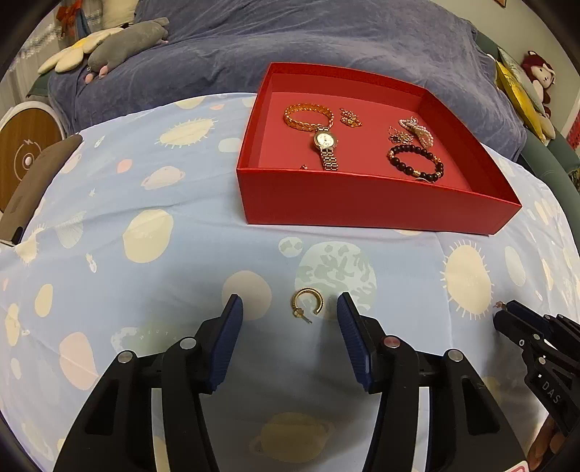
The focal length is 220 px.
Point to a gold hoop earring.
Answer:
(307, 303)

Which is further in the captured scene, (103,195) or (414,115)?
(414,115)

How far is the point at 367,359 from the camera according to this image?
7.0 cm

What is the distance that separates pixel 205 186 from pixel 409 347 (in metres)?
0.170

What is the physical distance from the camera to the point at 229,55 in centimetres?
48.8

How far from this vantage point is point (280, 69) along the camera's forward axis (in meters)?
0.237

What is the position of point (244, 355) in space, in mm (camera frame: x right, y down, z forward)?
(-25, 60, 108)

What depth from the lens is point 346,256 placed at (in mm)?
140

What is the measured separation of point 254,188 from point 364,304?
0.093 m

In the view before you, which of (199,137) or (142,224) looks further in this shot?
(199,137)

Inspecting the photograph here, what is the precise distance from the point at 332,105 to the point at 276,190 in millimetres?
212

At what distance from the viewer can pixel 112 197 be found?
155mm

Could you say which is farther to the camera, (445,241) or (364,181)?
(445,241)

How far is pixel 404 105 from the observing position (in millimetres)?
270

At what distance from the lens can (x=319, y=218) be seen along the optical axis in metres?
0.145

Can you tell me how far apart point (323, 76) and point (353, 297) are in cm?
28.8

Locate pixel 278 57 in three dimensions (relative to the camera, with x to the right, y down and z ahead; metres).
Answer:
(-0.038, -0.555, 0.499)

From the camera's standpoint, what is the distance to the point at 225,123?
0.216m
